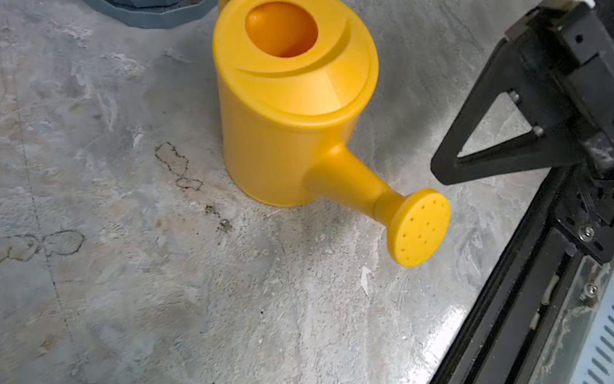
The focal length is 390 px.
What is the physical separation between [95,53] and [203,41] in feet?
0.27

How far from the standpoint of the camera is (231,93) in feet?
0.71

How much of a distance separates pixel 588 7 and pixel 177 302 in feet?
0.94

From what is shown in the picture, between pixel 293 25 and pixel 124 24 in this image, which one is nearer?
pixel 293 25

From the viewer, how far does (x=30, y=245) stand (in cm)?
29.1

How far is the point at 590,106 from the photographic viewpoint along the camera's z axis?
0.15 m

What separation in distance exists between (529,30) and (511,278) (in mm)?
223

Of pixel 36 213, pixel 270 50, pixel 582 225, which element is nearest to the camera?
pixel 270 50

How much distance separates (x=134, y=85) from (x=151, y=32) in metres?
0.05

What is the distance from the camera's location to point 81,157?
317mm

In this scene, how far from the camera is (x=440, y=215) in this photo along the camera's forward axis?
0.681 feet

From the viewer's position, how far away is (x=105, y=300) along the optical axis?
0.930 ft

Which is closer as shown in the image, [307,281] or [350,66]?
[350,66]

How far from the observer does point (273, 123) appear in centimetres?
21.6

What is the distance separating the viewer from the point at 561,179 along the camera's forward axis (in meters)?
0.37

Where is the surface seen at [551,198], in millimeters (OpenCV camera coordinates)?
(246, 6, 361)

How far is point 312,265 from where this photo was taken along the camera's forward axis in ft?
1.01

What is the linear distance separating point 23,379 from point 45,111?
0.577 feet

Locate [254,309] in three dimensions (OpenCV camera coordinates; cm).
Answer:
(-3.6, 8.0, 29.2)

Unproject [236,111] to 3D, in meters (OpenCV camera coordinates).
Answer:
(-0.038, -0.042, 0.228)

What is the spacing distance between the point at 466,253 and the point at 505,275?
42 mm

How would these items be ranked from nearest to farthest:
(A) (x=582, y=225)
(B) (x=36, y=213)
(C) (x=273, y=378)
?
(C) (x=273, y=378) → (B) (x=36, y=213) → (A) (x=582, y=225)
